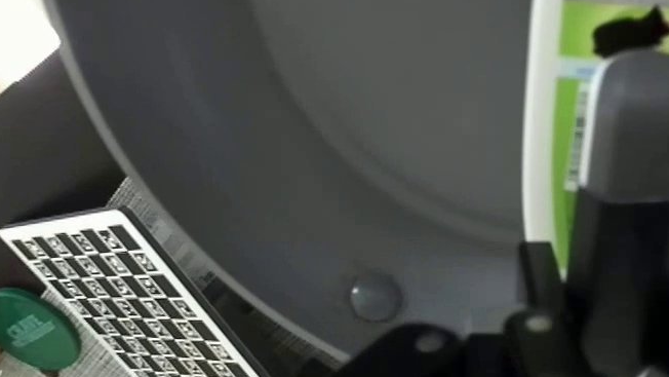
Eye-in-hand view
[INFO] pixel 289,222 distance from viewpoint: 0.213 m
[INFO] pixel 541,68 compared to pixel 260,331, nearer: pixel 541,68
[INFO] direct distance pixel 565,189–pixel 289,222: 0.084 m
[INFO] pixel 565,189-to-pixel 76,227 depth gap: 0.370 m
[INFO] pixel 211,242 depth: 0.202 m
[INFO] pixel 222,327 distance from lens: 0.507 m
